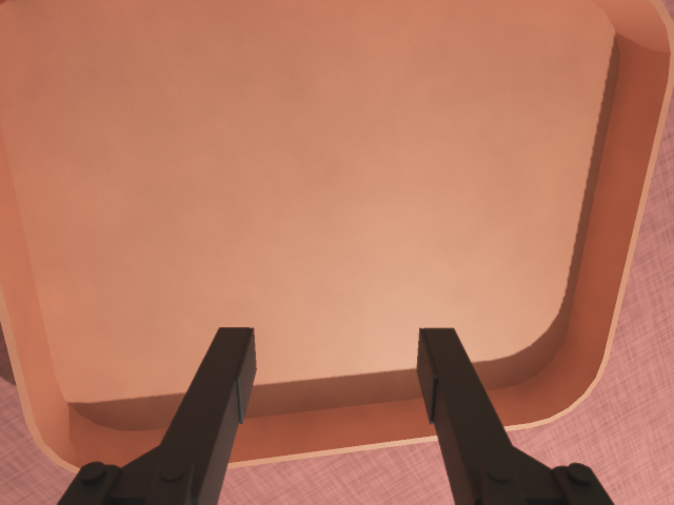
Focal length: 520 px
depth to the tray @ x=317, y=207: 0.254 m
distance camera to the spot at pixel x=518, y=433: 0.341 m
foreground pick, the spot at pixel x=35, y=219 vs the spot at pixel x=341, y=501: the spot at pixel x=35, y=219
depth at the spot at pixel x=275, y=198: 0.248 m
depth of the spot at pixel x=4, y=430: 0.268 m
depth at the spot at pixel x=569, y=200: 0.281 m
